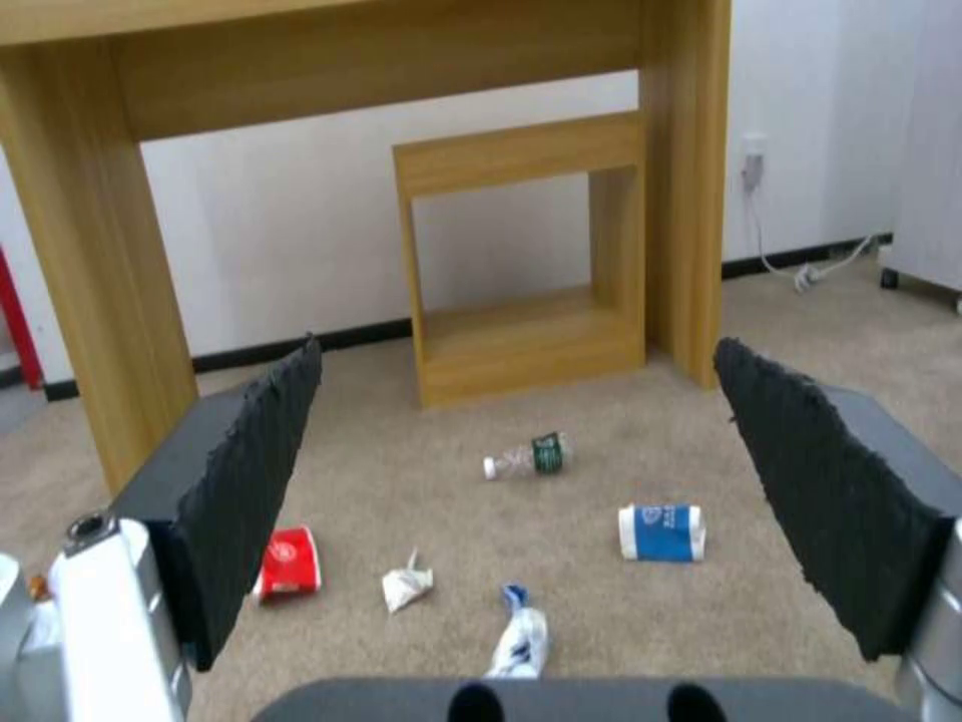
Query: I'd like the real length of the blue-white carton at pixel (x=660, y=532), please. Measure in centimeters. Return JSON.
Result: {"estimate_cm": 12.4}
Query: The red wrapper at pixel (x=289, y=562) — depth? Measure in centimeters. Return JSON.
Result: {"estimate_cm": 75.2}
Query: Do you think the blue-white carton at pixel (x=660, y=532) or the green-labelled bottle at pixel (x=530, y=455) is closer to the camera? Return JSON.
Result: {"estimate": "blue-white carton"}
